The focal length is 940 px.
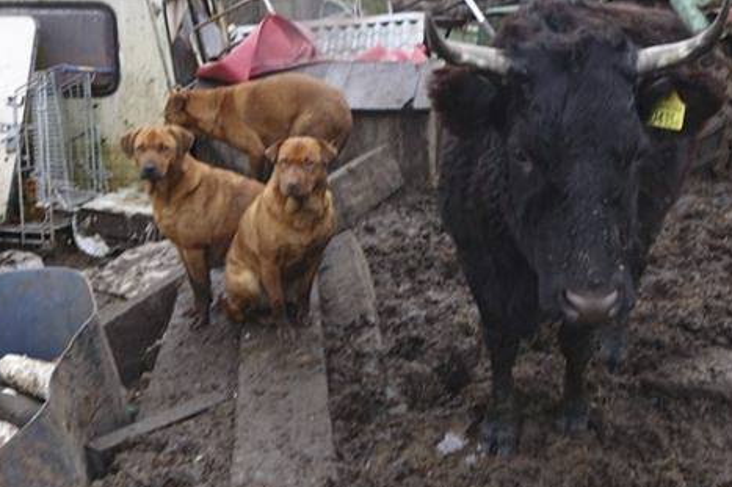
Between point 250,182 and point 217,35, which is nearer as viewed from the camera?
point 250,182

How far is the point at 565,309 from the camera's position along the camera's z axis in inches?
117

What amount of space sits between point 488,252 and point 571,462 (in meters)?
0.83

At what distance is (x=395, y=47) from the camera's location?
7994 mm

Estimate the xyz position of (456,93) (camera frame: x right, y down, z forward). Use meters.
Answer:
(0.34, -0.56, 3.45)

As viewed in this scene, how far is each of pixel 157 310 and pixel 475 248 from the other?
2.36 meters

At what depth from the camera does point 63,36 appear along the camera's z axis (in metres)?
7.35

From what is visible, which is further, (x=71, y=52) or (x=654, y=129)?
(x=71, y=52)

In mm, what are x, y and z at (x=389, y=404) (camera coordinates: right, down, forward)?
(103, 692, 4138)

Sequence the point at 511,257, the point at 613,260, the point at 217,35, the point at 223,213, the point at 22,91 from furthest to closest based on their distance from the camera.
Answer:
the point at 217,35, the point at 22,91, the point at 223,213, the point at 511,257, the point at 613,260

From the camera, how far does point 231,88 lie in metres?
6.78

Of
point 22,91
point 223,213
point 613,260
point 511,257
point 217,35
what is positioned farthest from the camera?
point 217,35

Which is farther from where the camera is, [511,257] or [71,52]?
[71,52]

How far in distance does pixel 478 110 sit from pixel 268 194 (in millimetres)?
1248

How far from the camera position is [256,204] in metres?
4.42

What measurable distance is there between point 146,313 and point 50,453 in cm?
201

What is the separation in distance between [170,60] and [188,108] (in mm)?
862

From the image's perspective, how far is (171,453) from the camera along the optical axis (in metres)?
3.78

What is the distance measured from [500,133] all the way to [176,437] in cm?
178

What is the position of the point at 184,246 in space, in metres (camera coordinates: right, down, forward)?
(-0.92, 0.01, 4.81)

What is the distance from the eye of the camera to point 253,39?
752cm

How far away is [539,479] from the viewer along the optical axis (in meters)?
3.43

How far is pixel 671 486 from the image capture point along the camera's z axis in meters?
3.37
